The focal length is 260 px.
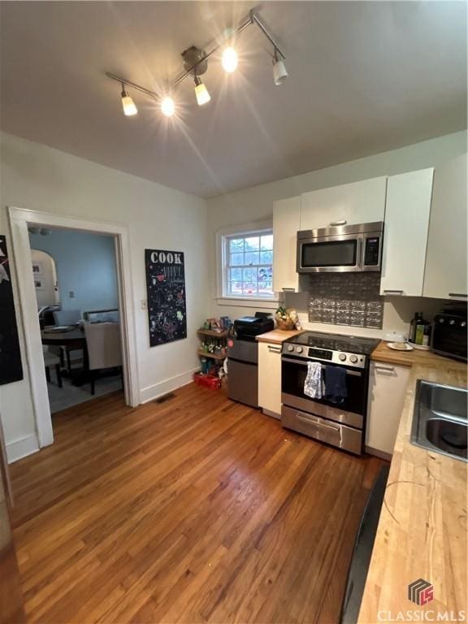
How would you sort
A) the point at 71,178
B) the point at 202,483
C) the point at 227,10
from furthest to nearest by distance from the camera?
the point at 71,178
the point at 202,483
the point at 227,10

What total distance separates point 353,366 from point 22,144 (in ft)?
10.6

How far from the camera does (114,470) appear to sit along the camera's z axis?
2.07 metres

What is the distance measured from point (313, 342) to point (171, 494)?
1.69 metres

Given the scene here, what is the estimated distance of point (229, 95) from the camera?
1.63 m

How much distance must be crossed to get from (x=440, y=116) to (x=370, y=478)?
8.97 feet

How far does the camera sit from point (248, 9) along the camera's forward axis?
1.12 meters

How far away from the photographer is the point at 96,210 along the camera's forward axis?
260 centimetres

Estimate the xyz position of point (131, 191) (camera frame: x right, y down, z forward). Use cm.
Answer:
(-115, -135, 287)

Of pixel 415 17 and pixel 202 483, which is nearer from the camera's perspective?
pixel 415 17

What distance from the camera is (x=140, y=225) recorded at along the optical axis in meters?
2.99

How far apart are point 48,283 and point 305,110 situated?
546 centimetres

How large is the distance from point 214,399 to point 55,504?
1774 mm

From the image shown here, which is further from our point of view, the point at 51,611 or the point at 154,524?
the point at 154,524

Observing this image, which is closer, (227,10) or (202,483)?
(227,10)

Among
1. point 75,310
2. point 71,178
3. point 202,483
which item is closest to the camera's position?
point 202,483

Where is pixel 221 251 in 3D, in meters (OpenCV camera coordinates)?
(-0.18, -0.89, 3.76)

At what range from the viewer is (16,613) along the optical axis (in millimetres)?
792

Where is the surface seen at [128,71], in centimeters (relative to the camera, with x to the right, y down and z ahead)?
(-59, -135, 144)

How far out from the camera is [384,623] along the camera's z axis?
506 mm

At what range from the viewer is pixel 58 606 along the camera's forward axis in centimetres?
122

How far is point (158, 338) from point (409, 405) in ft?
8.94

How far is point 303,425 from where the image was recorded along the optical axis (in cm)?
241
